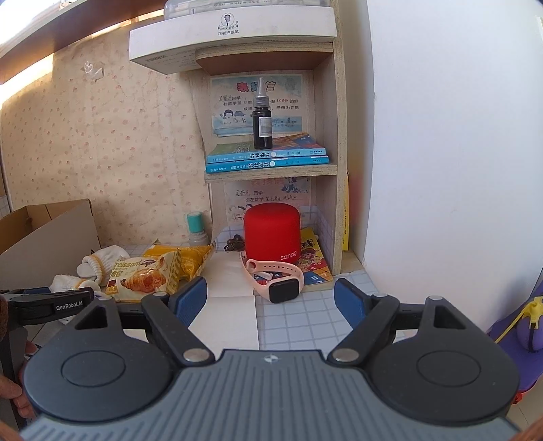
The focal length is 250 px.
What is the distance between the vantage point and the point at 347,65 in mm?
310

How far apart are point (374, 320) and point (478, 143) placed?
18.3cm

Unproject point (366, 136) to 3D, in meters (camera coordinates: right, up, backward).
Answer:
(0.128, 0.115, -0.314)

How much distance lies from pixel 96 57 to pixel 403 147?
528mm

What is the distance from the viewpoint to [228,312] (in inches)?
11.13

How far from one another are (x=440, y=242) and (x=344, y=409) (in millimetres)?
231

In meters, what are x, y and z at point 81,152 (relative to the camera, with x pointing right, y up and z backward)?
(-0.376, 0.134, -0.381)

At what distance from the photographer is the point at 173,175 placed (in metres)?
0.417

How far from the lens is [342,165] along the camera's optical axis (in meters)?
0.289

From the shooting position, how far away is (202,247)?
14.02 inches

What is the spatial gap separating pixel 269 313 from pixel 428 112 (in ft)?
0.921

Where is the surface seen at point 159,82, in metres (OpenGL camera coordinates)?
(-0.191, 0.233, -0.350)

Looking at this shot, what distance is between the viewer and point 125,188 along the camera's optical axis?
1.370 feet

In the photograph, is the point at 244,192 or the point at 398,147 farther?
the point at 244,192

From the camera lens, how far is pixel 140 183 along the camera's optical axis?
41.6cm

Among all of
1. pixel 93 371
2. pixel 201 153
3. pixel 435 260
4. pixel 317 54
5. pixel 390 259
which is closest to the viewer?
pixel 93 371

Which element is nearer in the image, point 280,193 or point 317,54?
point 317,54

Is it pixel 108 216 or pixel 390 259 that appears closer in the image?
pixel 390 259

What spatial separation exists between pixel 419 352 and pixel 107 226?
1.802 ft

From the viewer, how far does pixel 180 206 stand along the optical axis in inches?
17.48

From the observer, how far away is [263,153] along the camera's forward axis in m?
0.292

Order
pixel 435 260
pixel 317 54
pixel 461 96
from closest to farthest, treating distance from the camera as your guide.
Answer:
pixel 461 96 → pixel 435 260 → pixel 317 54

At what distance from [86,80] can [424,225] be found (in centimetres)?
59.0
